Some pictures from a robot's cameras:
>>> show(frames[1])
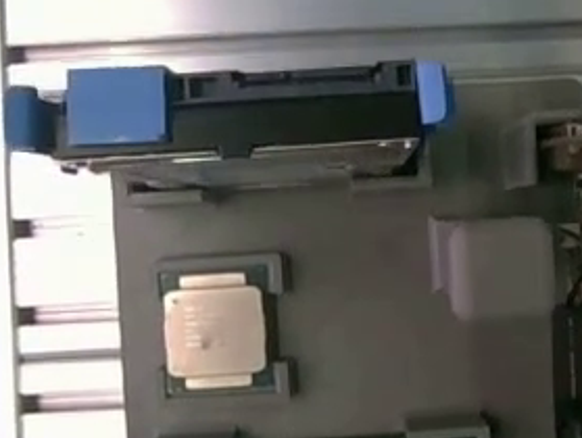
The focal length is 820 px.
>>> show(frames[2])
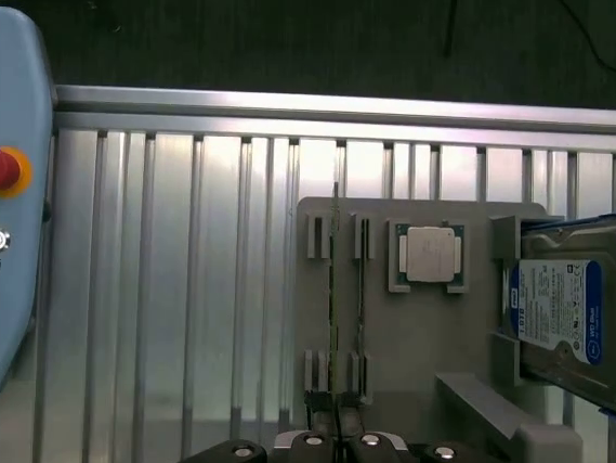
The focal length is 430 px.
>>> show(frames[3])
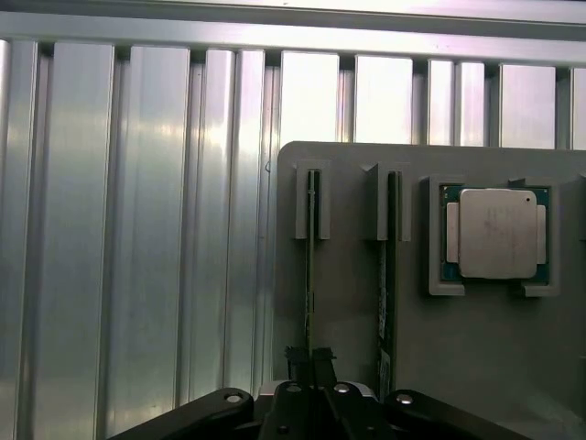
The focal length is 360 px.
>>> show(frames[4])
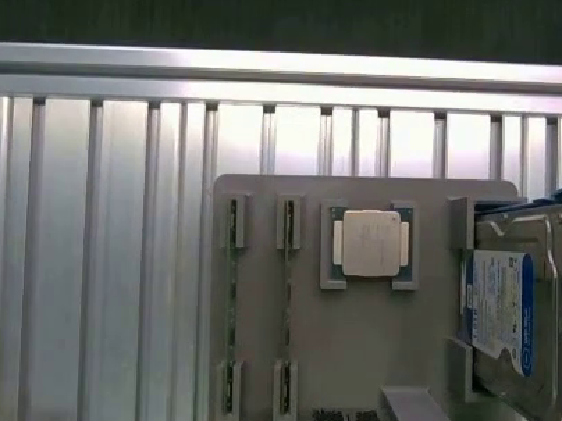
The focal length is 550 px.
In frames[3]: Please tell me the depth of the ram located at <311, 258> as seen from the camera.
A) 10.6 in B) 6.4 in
B) 6.4 in
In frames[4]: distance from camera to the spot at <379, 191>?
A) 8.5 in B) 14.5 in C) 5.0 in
B) 14.5 in
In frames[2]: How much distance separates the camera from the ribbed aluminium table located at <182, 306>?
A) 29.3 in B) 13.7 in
B) 13.7 in
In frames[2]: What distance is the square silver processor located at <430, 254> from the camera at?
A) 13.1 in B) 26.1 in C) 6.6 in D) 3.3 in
A) 13.1 in
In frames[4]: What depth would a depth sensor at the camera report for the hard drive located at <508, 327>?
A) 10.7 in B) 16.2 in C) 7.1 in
A) 10.7 in
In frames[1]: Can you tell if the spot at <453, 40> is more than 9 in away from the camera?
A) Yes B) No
A) Yes
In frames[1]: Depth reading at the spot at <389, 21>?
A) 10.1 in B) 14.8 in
B) 14.8 in
